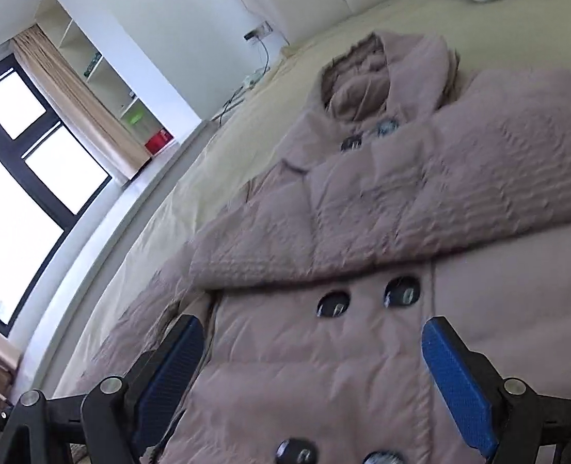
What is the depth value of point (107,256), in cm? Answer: About 127.5 centimetres from the camera.
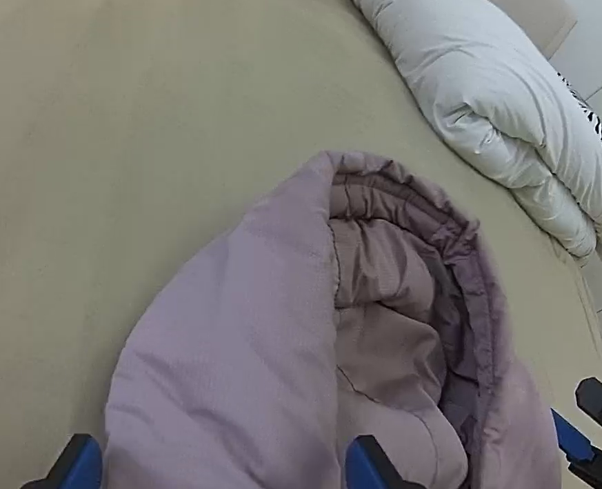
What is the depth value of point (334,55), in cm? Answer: About 56.9 centimetres from the camera.
